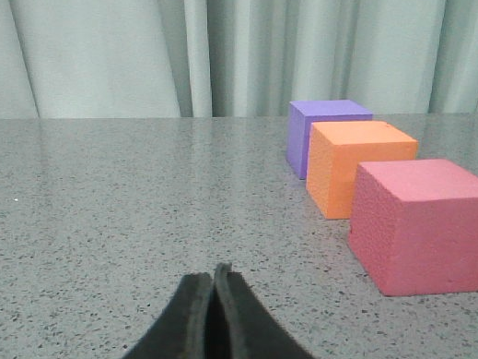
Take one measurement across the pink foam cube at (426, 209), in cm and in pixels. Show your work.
Physical span ≈ 8.2 cm
Edges: (426, 160), (426, 293)
Apparent span = 293 - 160 = 133 px
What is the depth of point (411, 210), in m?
0.232
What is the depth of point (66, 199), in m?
0.380
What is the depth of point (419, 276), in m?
0.249
